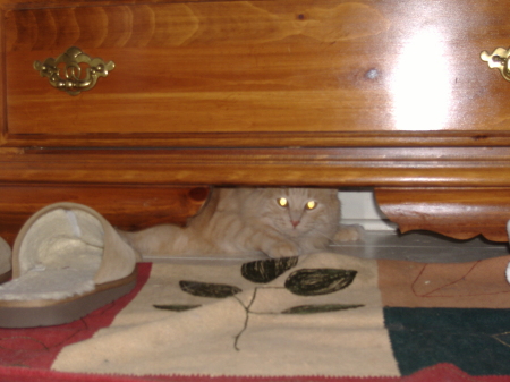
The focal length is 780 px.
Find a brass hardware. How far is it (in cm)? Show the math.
Location: (74, 70)
Edges: (35, 69), (112, 69)
Apparent size = 112 - 35 = 77 px
Actual size ≈ 9.5 cm
Depth = focal length · actual size / apparent size = 780 · 9.5 / 77 = 96.2 cm
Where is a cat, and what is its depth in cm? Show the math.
Location: (253, 225)
Edges: (126, 238), (359, 227)
Apparent size = √((359 - 126)² + (238 - 227)²) = 233 px
Actual size ≈ 39.6 cm
Depth = focal length · actual size / apparent size = 780 · 39.6 / 233 = 132.6 cm
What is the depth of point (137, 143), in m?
0.973
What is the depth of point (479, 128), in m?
0.922
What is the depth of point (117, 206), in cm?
99.8
